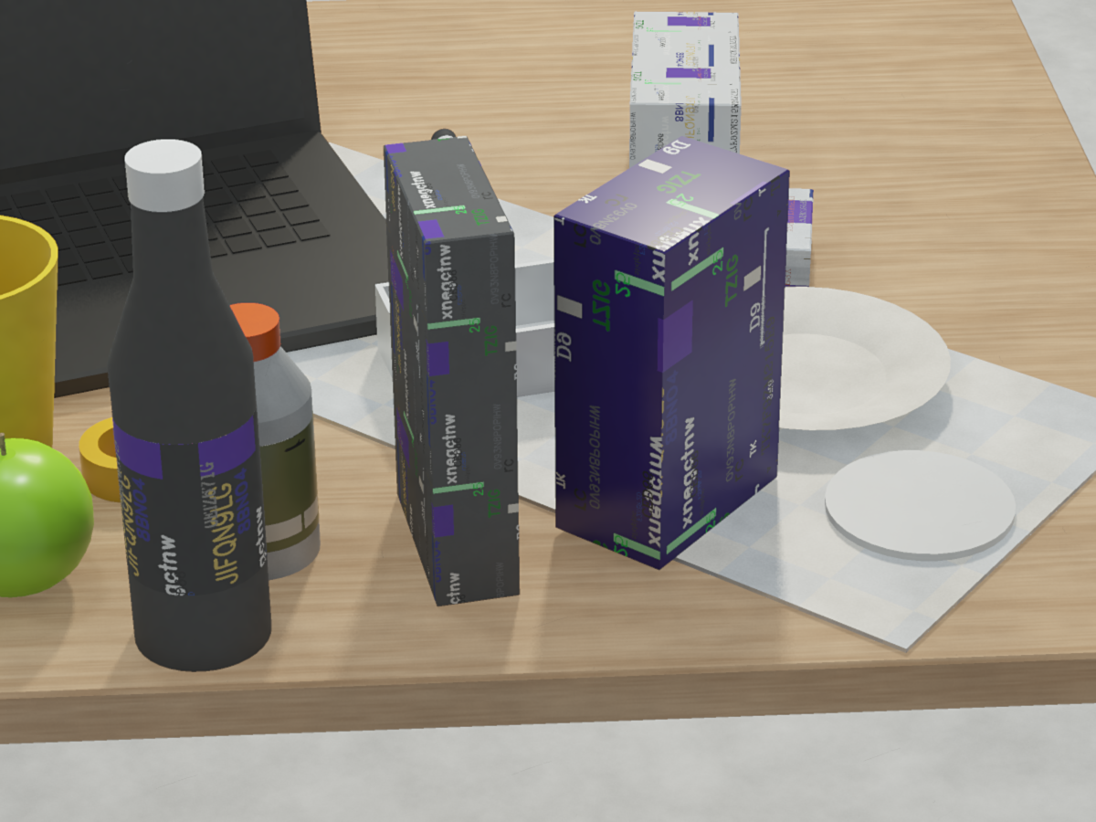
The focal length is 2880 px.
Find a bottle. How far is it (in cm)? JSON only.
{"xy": [185, 432], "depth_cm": 117.2}
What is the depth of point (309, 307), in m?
1.478
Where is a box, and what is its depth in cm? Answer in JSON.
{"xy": [669, 348], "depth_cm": 123.6}
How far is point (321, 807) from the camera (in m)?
2.103
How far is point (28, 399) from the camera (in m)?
1.324
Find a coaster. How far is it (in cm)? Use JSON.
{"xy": [920, 505], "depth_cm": 133.0}
